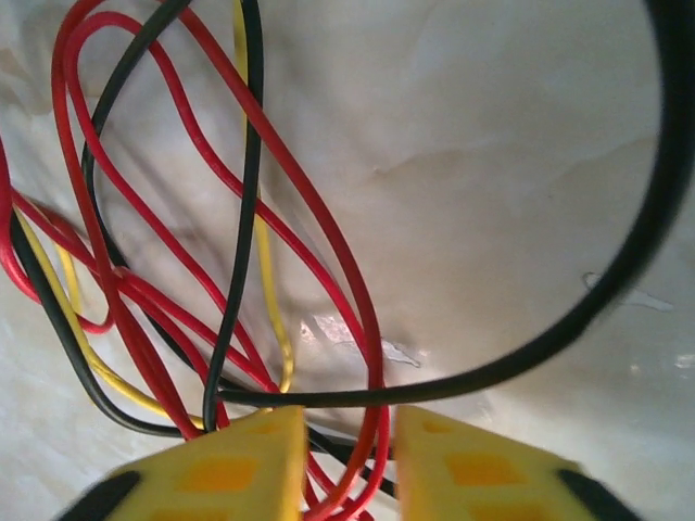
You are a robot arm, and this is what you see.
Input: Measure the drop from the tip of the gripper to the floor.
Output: 0.9 inches.
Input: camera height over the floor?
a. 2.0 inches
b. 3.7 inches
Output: b
